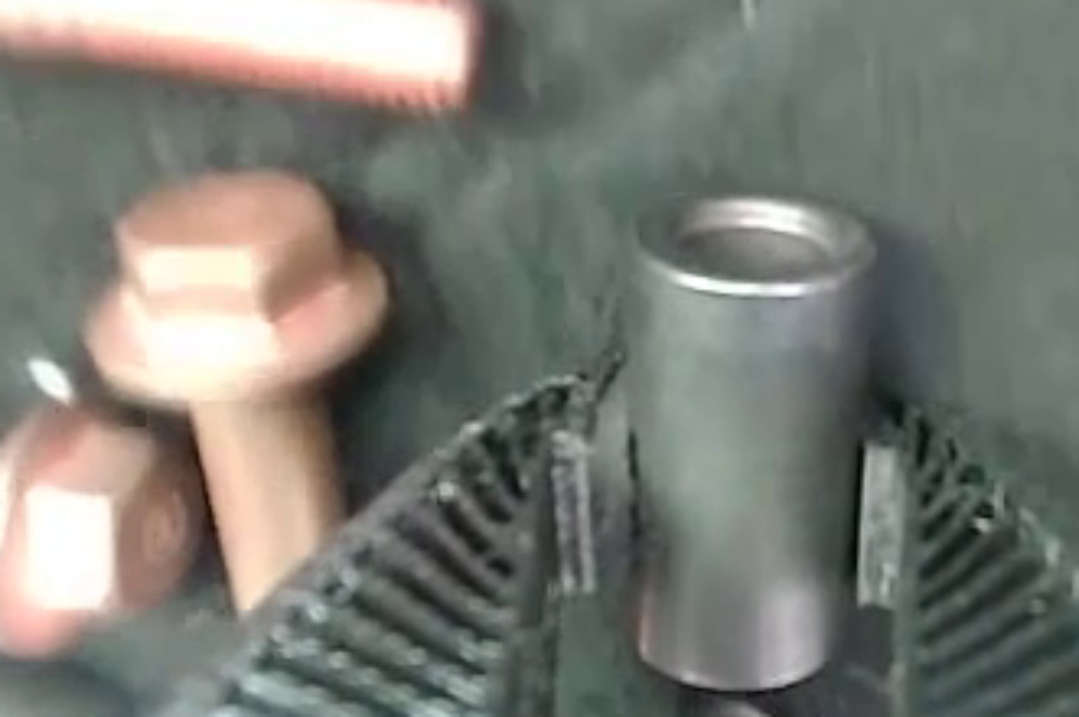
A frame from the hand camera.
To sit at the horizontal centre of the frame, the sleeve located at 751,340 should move left.
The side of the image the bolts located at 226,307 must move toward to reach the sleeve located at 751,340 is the right.
